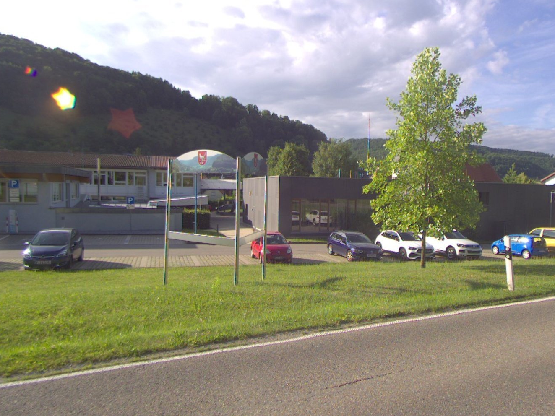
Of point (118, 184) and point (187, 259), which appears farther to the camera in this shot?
point (118, 184)

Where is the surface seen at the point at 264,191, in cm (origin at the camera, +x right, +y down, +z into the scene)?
(-38, -49, 1281)

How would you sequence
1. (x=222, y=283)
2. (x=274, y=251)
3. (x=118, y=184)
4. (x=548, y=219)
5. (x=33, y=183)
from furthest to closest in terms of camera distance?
(x=118, y=184)
(x=548, y=219)
(x=33, y=183)
(x=274, y=251)
(x=222, y=283)

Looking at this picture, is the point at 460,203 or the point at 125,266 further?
the point at 125,266

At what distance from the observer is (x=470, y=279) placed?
10562 mm

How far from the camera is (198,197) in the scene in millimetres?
45380

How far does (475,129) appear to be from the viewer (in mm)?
13540

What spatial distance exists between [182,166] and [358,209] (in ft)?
81.4

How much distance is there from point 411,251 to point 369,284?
13.9 meters

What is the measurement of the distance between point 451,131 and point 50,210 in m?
28.6

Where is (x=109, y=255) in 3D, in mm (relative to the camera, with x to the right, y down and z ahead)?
(-8570, 2318, 21597)

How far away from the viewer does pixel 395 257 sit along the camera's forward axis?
21801 millimetres

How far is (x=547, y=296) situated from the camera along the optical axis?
7258 mm

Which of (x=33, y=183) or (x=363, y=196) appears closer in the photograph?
(x=33, y=183)

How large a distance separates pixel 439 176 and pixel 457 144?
4.01 feet

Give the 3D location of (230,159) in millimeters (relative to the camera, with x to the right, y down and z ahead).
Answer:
(-1169, -1164, 10500)

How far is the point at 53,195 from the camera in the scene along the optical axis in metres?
34.2

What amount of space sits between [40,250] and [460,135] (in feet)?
54.9

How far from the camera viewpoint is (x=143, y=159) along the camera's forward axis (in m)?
52.4

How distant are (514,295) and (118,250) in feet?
67.0

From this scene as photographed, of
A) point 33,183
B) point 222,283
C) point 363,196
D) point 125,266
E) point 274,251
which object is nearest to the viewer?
point 222,283

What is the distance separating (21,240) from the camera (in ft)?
88.3

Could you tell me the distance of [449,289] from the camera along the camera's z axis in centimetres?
851
